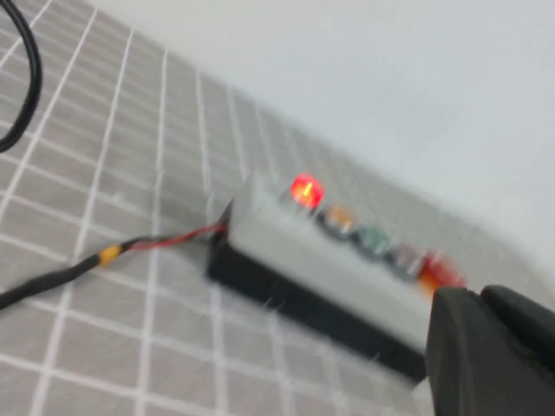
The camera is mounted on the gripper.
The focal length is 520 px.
Do you see a lit switch anywhere? (yes/no)
yes

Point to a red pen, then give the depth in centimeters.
not in frame

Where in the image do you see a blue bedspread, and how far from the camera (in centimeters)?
not in view

